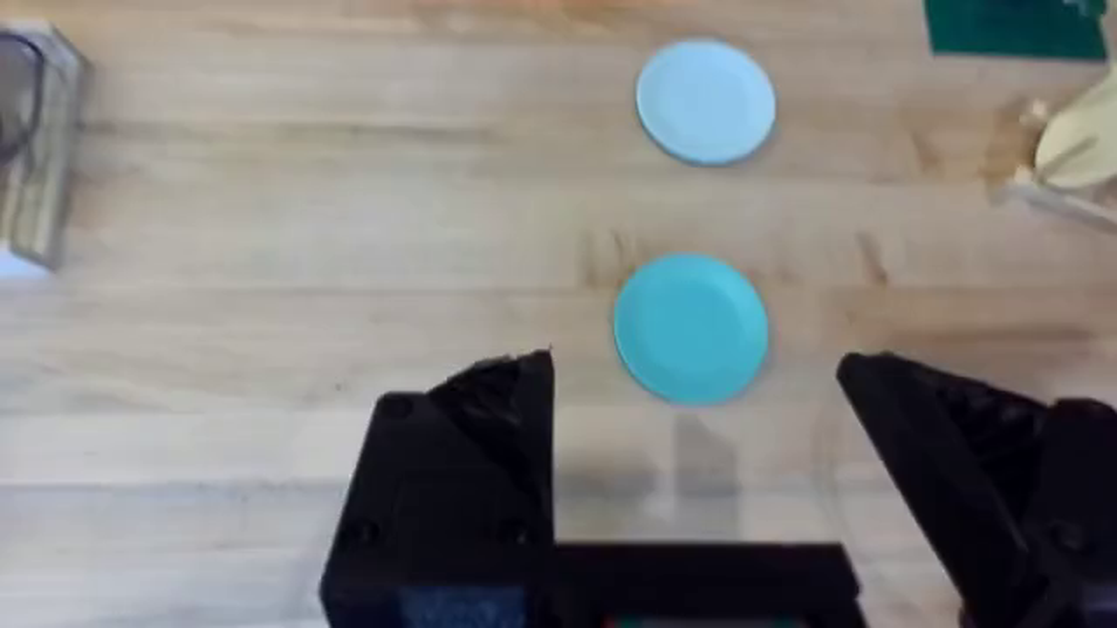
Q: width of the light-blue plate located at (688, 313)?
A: ~11.3 centimeters
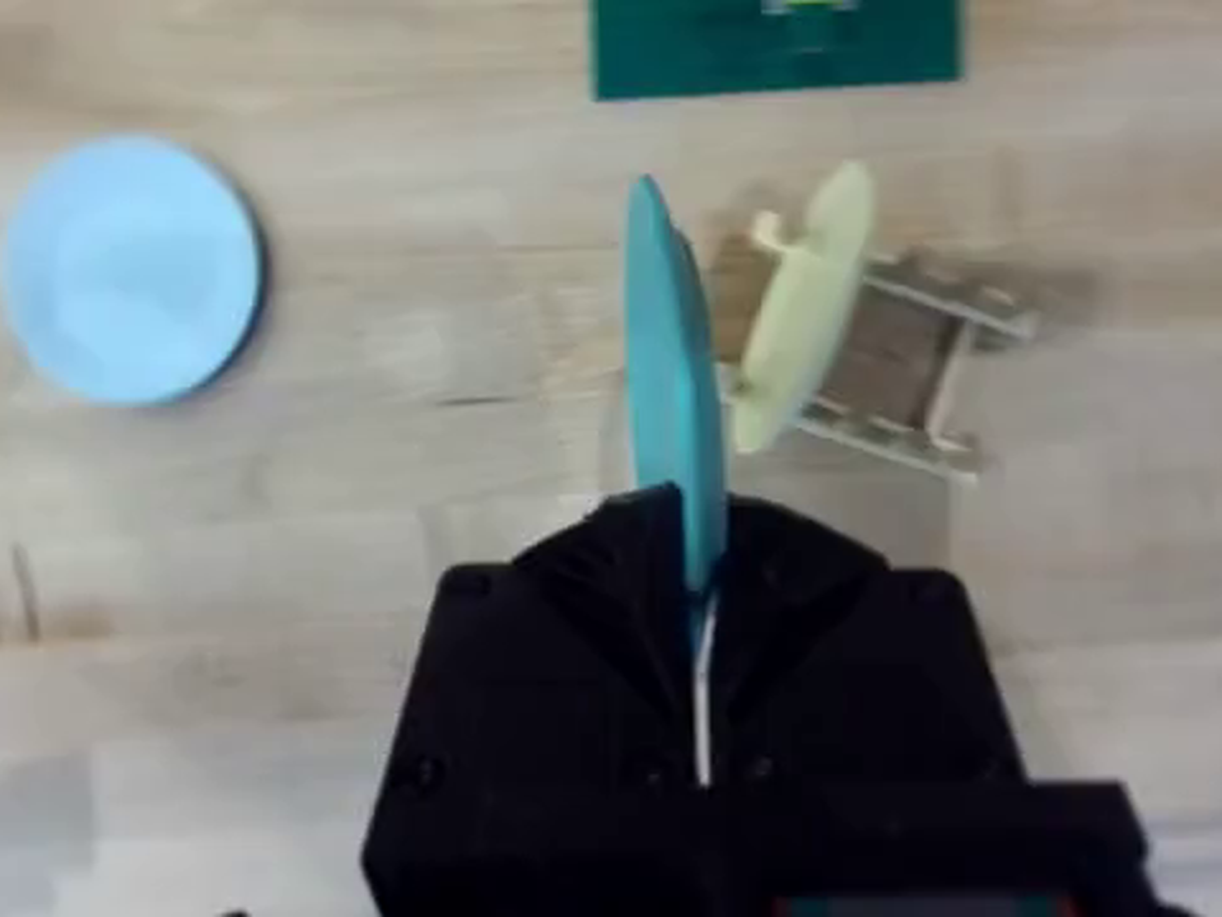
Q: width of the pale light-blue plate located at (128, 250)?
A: ~11.5 centimeters
